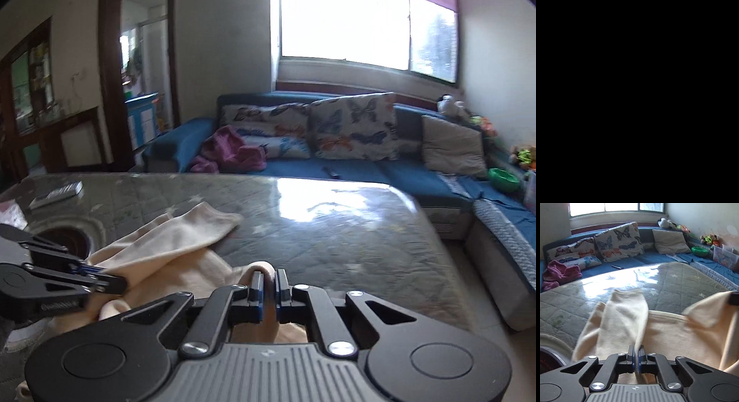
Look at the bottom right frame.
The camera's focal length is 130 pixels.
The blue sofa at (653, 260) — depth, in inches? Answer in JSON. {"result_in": 61.5}
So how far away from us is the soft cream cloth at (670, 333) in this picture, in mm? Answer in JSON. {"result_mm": 208}
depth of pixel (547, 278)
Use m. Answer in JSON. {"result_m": 1.029}
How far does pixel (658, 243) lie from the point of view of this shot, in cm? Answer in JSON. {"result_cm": 186.4}
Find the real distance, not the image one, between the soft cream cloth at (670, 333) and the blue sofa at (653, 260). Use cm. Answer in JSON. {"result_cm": 147.9}
